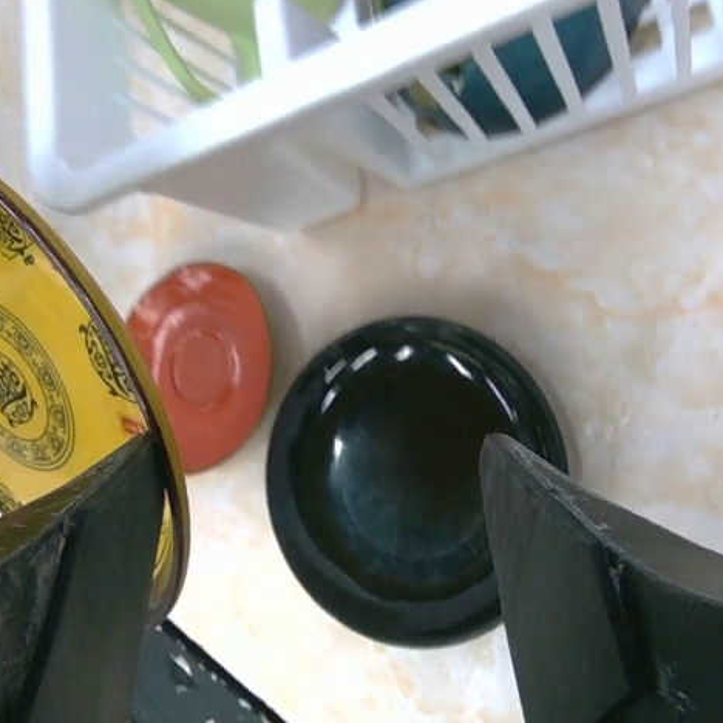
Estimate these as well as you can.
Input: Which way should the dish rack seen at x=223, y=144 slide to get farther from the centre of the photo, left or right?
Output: Left
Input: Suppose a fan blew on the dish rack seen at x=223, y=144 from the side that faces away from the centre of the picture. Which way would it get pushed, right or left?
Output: Right
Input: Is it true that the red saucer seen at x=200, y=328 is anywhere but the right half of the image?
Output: Yes
